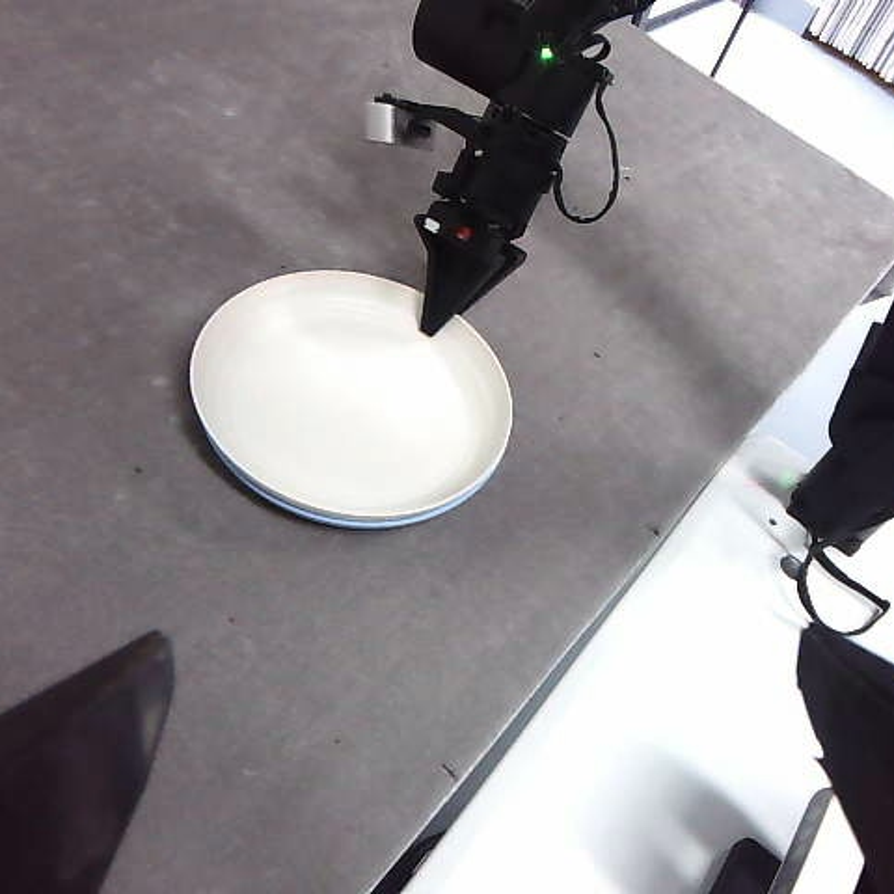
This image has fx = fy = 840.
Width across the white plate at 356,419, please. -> 201 mm
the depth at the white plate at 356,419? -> Approximately 551 mm.
